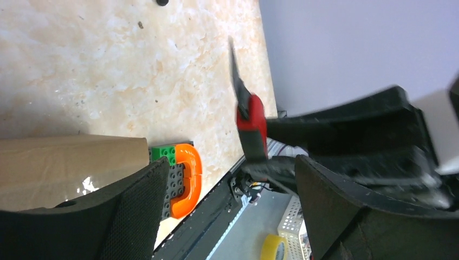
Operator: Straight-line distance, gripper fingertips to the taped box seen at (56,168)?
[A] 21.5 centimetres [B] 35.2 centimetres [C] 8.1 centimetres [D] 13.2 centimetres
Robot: [D] 13.2 centimetres
